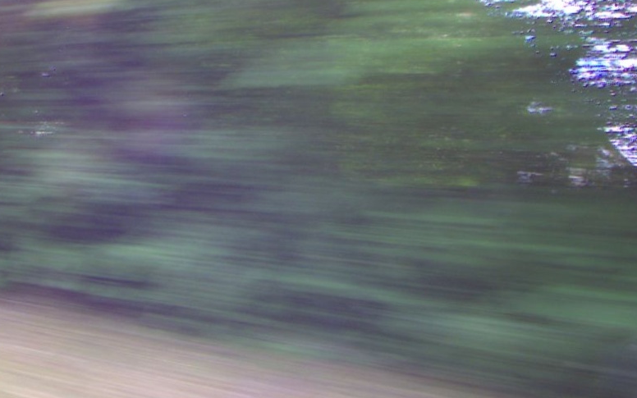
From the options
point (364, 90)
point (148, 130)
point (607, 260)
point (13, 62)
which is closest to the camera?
point (607, 260)

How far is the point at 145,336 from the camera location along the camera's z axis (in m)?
5.28

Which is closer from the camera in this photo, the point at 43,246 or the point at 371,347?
the point at 371,347

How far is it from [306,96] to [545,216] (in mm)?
2064

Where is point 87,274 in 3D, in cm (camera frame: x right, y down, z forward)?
(-163, 51, 553)

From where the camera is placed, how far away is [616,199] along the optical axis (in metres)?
4.22

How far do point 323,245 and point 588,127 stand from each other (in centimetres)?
249

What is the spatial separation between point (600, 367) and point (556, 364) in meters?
0.27

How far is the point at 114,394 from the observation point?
4499 millimetres

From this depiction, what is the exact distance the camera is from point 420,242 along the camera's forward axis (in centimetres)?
511

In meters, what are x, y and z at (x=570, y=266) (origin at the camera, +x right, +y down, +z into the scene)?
(1.22, 0.33, 4.34)

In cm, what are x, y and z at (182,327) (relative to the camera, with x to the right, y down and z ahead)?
(-90, 82, 528)

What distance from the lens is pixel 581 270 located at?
431 centimetres

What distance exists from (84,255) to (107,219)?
0.65m

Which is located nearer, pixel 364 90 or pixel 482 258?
pixel 482 258

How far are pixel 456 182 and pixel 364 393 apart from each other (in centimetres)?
119

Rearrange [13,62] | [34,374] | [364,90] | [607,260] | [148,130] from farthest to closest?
[148,130]
[13,62]
[364,90]
[34,374]
[607,260]

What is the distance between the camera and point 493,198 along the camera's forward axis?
479 centimetres

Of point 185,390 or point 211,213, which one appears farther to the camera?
point 211,213

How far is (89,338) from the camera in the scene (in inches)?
206

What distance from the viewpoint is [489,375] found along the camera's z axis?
4564 millimetres

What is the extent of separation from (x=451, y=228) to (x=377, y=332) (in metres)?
0.74

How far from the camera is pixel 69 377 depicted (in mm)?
4695
